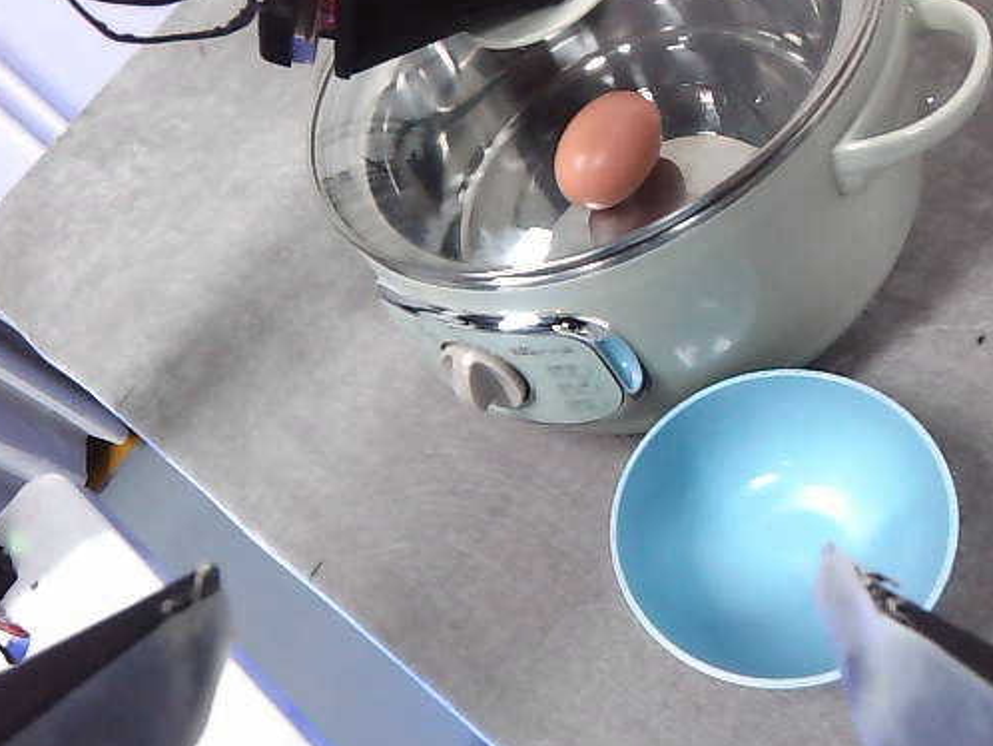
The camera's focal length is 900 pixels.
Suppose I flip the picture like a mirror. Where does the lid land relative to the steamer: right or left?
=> Right
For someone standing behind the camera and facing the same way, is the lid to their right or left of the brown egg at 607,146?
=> Left
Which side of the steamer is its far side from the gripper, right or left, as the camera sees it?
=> Right
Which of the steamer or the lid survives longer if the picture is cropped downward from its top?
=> The steamer
